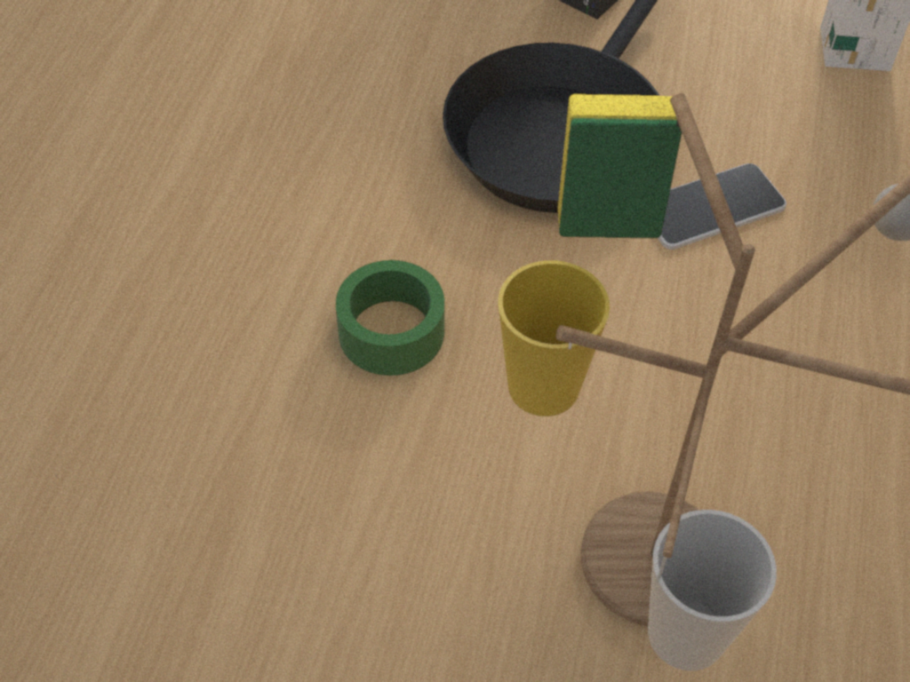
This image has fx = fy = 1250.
Prompt: What distance is there between the pan seen at column 530, row 109 and the cup seen at column 708, row 583? A rough figure will do. Say it as you would aloud.
Response: Sixty-nine centimetres

Prompt: What distance is there between pixel column 609, row 55 and the phone seen at column 697, row 213? A rough figure will do. Say it as you would aloud.
Response: Twenty-two centimetres

Prompt: What distance is there between pixel column 698, row 228 and pixel column 563, row 166? A rough figure will do. Say it as you would aloud.
Response: Forty-seven centimetres

Prompt: What distance is there between pixel column 603, row 555 and pixel column 119, row 646? A rough figure will do. Say it as you would aloud.
Response: Forty-one centimetres

Prompt: What distance is there between pixel column 878, row 3 and pixel column 641, row 586? A rough figure will do. Say it as you would aloud.
Response: Seventy-three centimetres

Prompt: Estimate how far from the lens the pan seen at column 530, row 109 is. A rough figure will do. Say it as you would aloud.
Response: One hundred forty centimetres

Prompt: How far away does the phone seen at column 697, row 213 sit from the point where this was shot? A rough figure will do. Say it as you would aloud.
Response: One hundred thirty centimetres

Prompt: Depth estimate for the cup seen at column 708, row 583, please. A rough figure will do. Say it as you would aloud.
Response: Eighty-six centimetres

